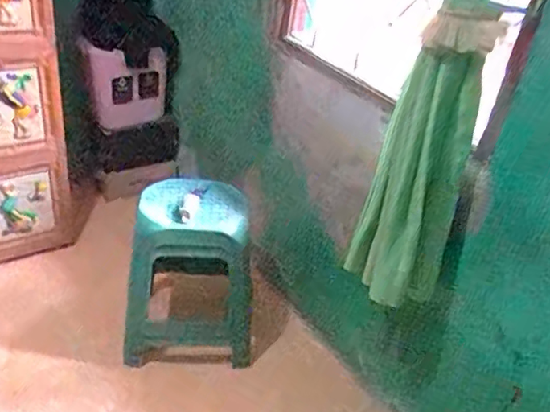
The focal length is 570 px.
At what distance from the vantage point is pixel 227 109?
6.487ft

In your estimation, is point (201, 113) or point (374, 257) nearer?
point (374, 257)

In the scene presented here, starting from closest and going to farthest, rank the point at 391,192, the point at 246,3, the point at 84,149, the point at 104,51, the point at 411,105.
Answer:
the point at 411,105 < the point at 391,192 < the point at 246,3 < the point at 104,51 < the point at 84,149

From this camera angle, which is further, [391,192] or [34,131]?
[34,131]

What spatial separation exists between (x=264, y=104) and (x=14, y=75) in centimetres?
75.2

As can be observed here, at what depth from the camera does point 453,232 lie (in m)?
1.361

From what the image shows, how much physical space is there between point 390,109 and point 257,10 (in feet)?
2.080

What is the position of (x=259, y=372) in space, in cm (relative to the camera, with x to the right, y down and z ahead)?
(-4.9, 52.2, 178.6)

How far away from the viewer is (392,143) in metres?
1.427

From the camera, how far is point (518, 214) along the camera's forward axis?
1.177m

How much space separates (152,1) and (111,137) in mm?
562

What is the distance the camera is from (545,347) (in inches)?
49.54

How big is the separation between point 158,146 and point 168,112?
0.151 m

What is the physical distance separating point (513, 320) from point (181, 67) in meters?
1.365

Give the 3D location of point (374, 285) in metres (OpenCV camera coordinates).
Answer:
(0.286, 0.228, 1.645)

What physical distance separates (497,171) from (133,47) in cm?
139.2

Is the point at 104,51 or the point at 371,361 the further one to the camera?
the point at 104,51

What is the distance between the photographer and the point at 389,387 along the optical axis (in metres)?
1.623

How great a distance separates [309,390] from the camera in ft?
5.600

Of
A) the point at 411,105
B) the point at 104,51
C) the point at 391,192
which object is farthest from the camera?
the point at 104,51

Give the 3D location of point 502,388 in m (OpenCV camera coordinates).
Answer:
(0.544, 0.436, 1.368)

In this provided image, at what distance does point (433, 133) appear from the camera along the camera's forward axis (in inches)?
49.98

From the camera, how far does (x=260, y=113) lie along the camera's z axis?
1.870 meters
